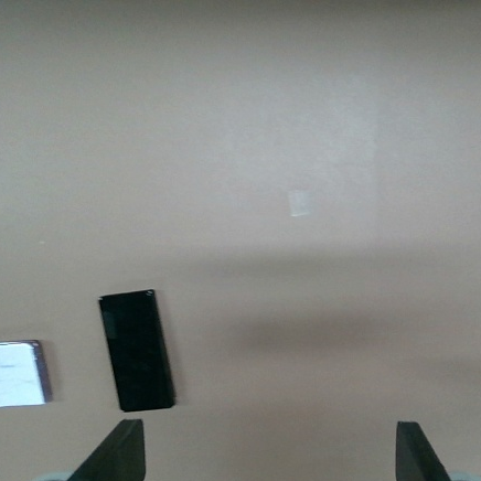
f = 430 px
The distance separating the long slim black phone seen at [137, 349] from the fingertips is 432 millimeters.
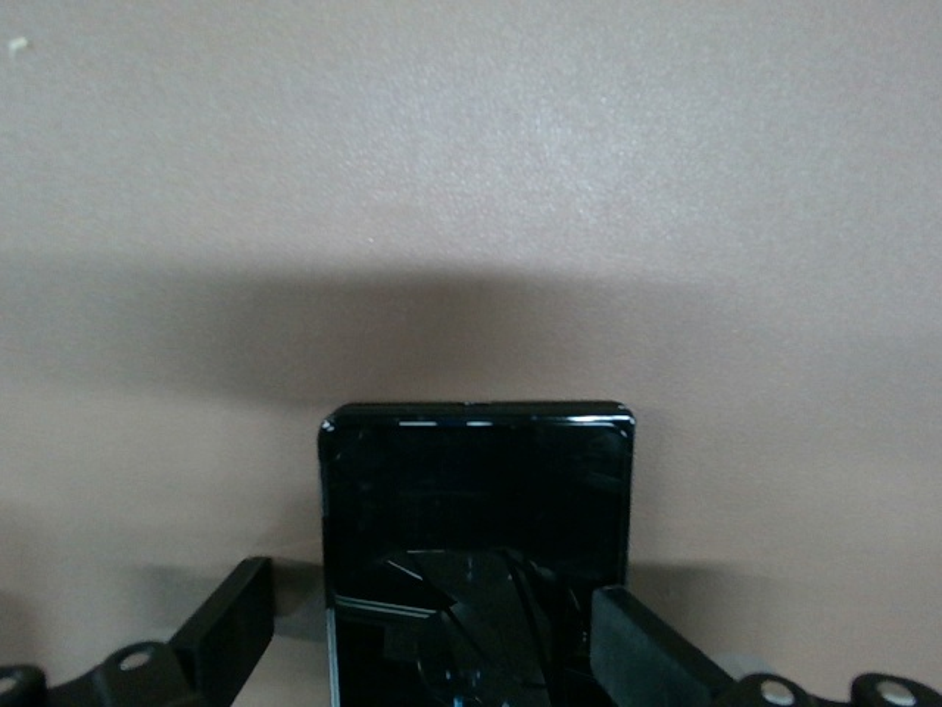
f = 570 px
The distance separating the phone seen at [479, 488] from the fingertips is 52 millimeters.
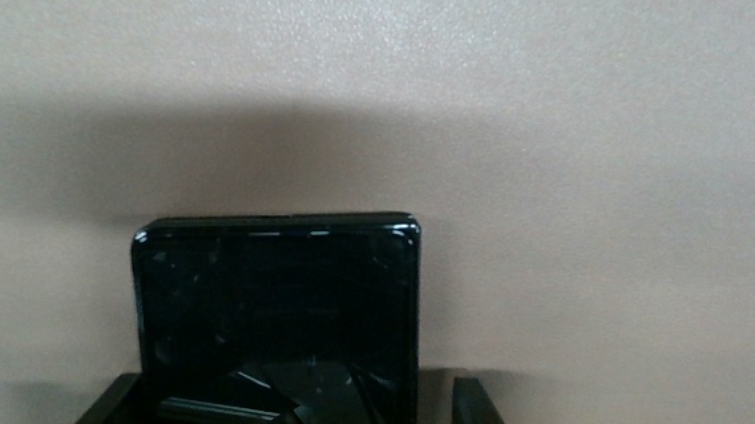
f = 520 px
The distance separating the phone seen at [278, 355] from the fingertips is 42 millimeters.
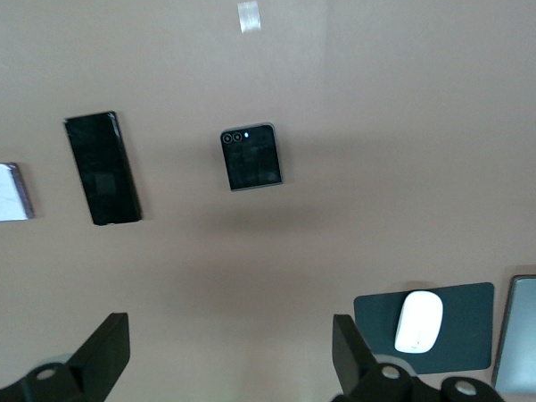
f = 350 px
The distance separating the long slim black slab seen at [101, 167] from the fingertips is 387 millimeters.
